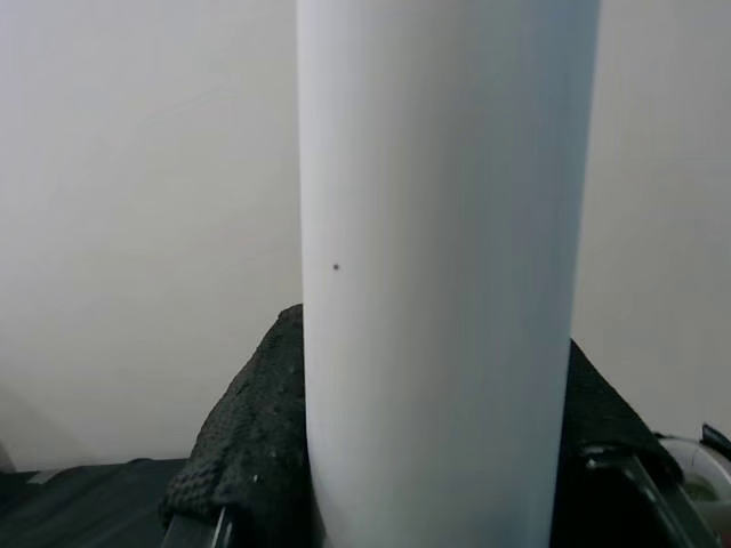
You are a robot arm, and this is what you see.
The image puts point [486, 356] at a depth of 0.061 metres.
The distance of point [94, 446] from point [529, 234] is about 0.951 metres.
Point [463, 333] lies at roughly 0.061 metres from the camera.
